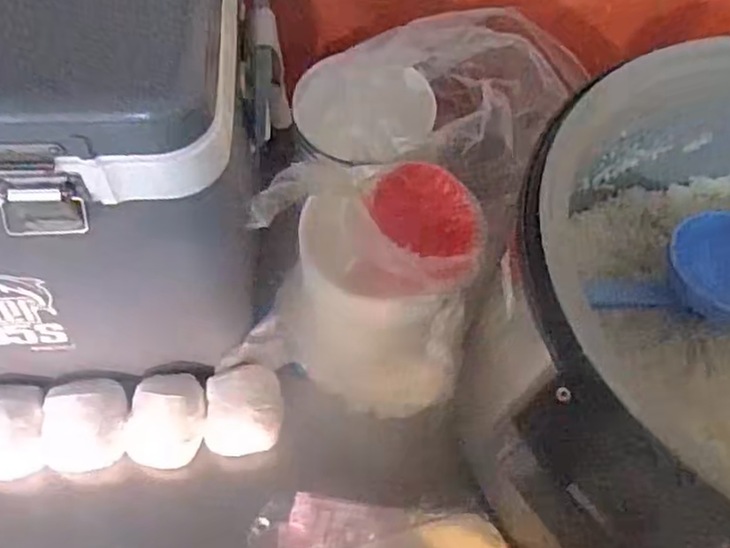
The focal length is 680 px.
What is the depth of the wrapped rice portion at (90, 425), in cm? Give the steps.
Edge pixels: (86, 379), (86, 472)
Real size: about 8.5 cm
Apparent size = 472 - 379 = 93 px
Distance from the camera = focal length * real size / apparent size = 680 * 8.5 / 93 = 62.2 cm
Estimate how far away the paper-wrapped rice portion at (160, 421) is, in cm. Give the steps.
Edge pixels: (165, 374), (165, 470)
Real size: about 8.7 cm
Apparent size = 470 - 374 = 96 px
Distance from the camera = focal length * real size / apparent size = 680 * 8.7 / 96 = 61.6 cm
